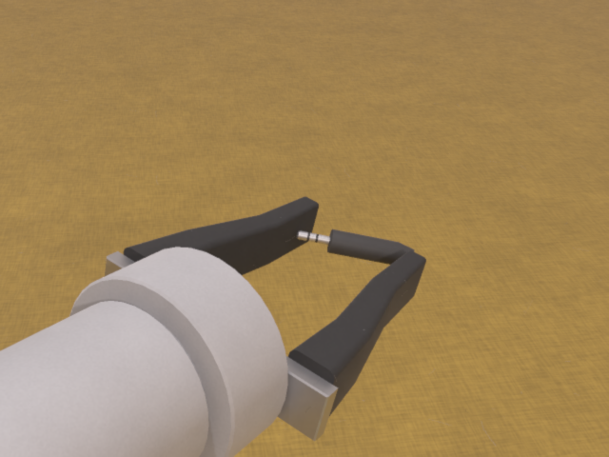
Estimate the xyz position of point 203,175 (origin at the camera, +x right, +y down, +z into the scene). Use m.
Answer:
(-0.117, -0.061, 0.893)

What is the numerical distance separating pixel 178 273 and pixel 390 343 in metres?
0.424

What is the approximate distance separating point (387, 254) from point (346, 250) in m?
0.017

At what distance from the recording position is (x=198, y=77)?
4.015ft

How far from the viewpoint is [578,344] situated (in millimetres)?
626

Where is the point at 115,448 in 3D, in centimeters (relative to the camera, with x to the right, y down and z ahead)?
(-4.4, 5.1, 17.9)

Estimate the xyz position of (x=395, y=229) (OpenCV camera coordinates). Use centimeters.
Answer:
(9.3, 0.1, 79.1)

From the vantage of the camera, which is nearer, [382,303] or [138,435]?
[138,435]

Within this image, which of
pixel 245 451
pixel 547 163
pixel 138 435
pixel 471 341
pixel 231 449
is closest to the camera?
pixel 138 435

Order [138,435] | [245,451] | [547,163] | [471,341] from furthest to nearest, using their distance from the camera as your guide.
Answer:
[547,163] > [471,341] > [245,451] > [138,435]

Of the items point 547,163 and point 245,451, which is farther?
point 547,163

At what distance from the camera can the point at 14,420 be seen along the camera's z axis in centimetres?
16.7

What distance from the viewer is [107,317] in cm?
20.3

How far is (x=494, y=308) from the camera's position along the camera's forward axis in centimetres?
66.8

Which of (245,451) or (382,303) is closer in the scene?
(382,303)

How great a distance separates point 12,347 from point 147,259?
0.049 m

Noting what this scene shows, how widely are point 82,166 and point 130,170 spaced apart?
5.9 centimetres

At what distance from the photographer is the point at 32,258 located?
2.348 feet

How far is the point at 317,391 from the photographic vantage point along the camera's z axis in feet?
0.729

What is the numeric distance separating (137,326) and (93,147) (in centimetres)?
79.6

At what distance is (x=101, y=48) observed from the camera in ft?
4.449

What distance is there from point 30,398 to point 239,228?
0.420ft

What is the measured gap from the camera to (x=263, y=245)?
299 mm
